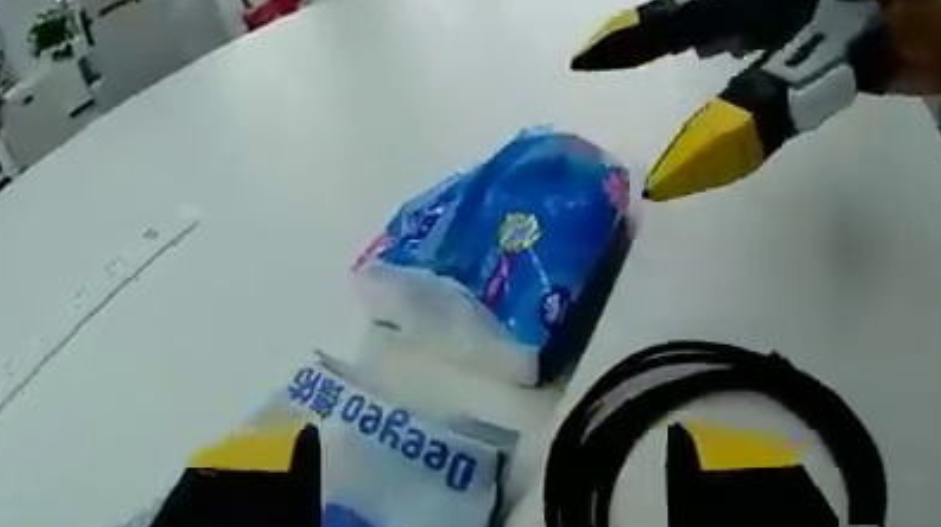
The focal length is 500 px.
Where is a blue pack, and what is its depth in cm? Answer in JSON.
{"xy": [481, 264], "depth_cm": 21.3}
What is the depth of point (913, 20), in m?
0.160
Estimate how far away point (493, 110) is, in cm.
43.9
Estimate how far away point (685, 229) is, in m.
0.277
